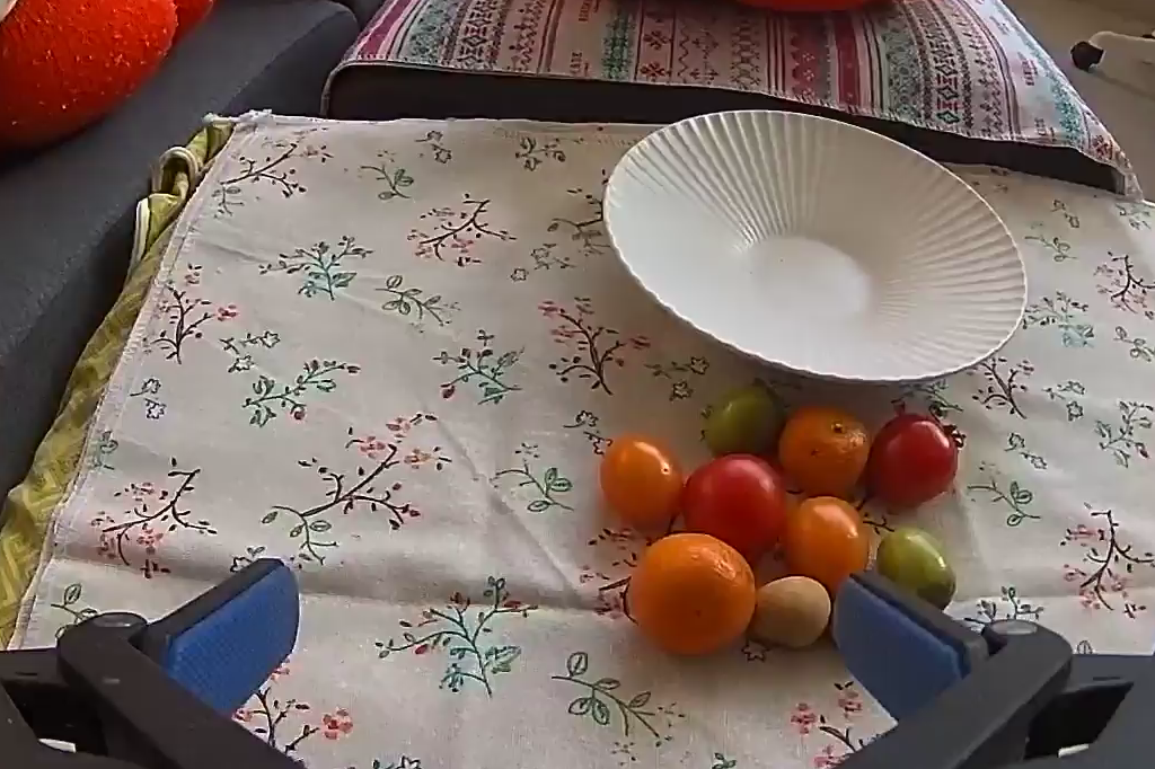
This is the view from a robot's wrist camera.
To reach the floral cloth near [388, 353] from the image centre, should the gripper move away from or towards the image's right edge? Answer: away from
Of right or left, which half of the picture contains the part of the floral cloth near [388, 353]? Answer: left
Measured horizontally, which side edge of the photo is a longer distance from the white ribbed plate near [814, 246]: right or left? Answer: left
